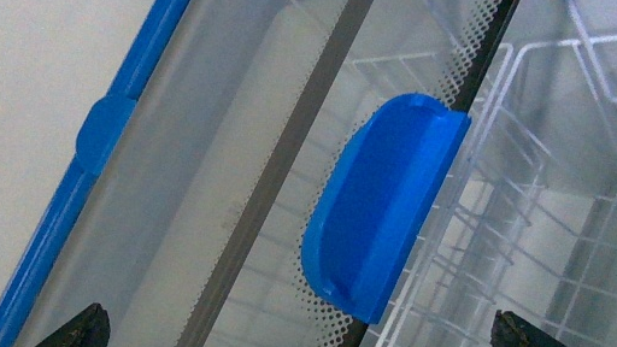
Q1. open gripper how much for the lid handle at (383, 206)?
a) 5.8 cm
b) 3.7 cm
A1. b

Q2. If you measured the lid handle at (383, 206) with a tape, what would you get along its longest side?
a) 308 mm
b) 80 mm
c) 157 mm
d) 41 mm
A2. b

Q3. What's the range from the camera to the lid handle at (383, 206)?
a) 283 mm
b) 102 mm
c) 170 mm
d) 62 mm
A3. c

